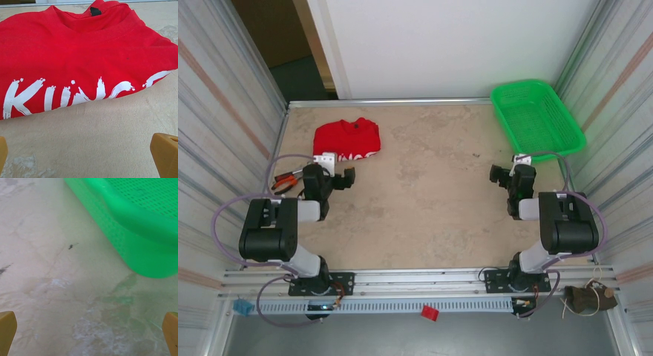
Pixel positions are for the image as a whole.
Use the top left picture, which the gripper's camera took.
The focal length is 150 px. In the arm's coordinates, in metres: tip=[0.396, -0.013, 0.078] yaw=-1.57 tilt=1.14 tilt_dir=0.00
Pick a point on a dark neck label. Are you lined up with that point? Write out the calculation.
Dark neck label: pixel (95, 11)
Where the gripper would land, going straight down: (76, 162)
Offset right in the picture ≈ 0.028 m
Offset up in the picture ≈ 0.197 m
Picture right, in the arm's axes = (cos(yaw), sin(yaw)) = (cos(-1.57), sin(-1.57)) = (0.001, -1.000)
Picture up, in the arm's axes = (-sin(yaw), cos(yaw)) = (1.000, 0.001)
Move = offset right × picture right + offset up × picture up = 0.028 × (0.001, -1.000) + 0.197 × (1.000, 0.001) = (0.197, -0.028) m
New position = tip + move = (0.396, -0.013) + (0.197, -0.028) = (0.593, -0.041) m
Distance to move = √(0.197² + (-0.028)²) = 0.199 m
Lined up (within 0.02 m)? 0.199 ≥ 0.02, so no
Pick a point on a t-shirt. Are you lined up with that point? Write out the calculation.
T-shirt: pixel (70, 59)
Where the gripper would land, going straight down: (76, 162)
Offset right in the picture ≈ -0.009 m
Offset up in the picture ≈ 0.108 m
Picture right, in the arm's axes = (cos(yaw), sin(yaw)) = (cos(-1.57), sin(-1.57)) = (0.001, -1.000)
Picture up, in the arm's axes = (-sin(yaw), cos(yaw)) = (1.000, 0.001)
Move = offset right × picture right + offset up × picture up = -0.009 × (0.001, -1.000) + 0.108 × (1.000, 0.001) = (0.108, 0.009) m
New position = tip + move = (0.396, -0.013) + (0.108, 0.009) = (0.504, -0.004) m
Distance to move = √(0.108² + 0.009²) = 0.108 m
Lined up (within 0.02 m)? 0.108 ≥ 0.02, so no
